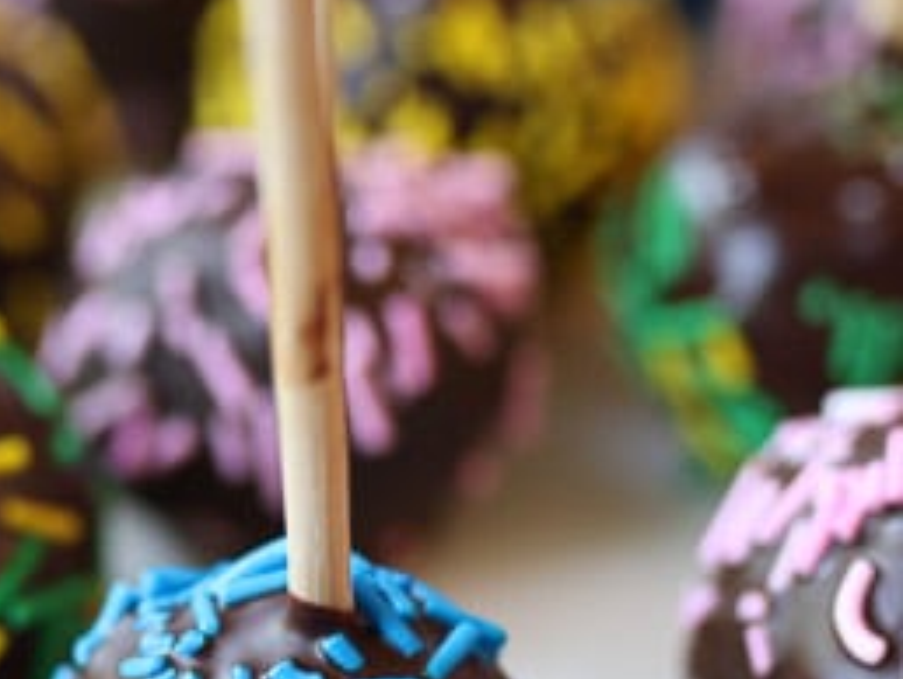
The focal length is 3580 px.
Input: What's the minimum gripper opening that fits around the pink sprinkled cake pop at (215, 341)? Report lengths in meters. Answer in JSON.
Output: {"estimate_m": 0.042}
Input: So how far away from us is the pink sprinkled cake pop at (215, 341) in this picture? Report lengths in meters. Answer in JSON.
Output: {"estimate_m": 0.303}
